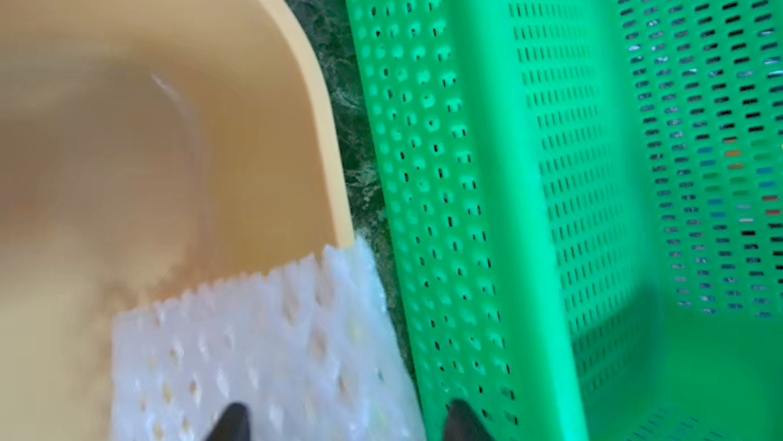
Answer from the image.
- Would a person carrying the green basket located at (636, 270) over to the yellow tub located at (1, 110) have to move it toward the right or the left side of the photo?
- left
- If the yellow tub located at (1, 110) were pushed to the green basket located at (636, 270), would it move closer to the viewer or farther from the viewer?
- farther
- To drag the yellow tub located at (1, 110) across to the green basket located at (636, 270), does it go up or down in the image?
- down
